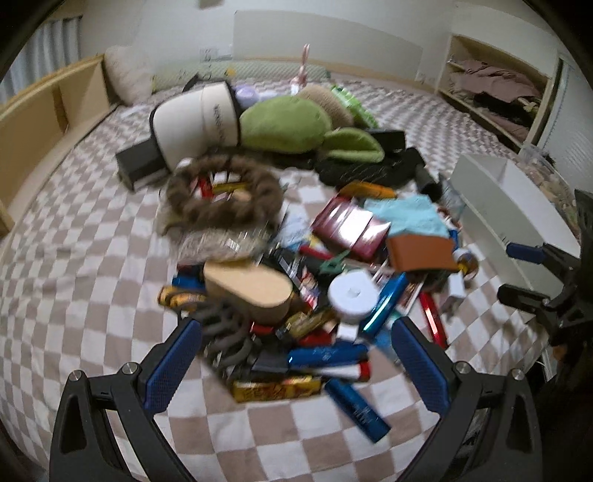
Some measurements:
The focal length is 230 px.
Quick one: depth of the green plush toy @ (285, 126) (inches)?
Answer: 13.6 inches, roughly.
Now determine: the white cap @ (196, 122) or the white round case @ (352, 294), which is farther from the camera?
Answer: The white cap is deeper.
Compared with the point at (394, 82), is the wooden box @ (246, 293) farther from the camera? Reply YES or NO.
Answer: NO
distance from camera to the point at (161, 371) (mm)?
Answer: Estimated at 68 millimeters.
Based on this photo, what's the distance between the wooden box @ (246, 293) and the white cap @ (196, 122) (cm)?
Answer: roughly 32.1 centimeters
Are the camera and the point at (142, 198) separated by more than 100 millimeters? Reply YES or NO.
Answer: YES
